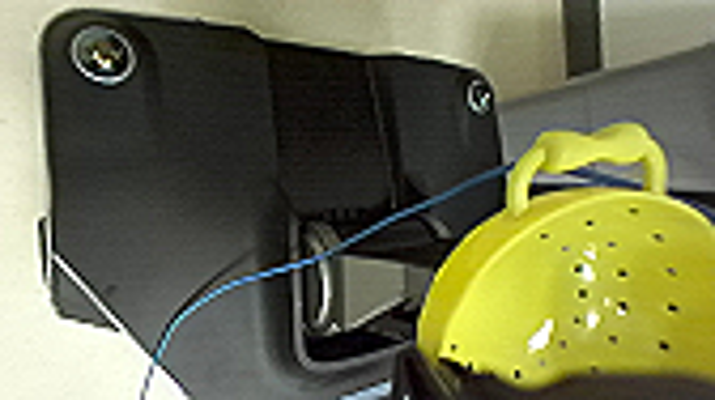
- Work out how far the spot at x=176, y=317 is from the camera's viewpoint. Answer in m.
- ~0.397 m.
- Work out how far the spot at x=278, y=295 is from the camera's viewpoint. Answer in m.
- ~0.431 m.
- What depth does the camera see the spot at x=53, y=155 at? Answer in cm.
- ~36.9 cm.
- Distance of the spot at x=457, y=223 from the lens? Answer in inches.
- ~23.9 in.
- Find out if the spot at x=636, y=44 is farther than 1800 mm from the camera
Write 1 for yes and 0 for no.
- 0
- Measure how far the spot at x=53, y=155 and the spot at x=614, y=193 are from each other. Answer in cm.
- ~44.9 cm.
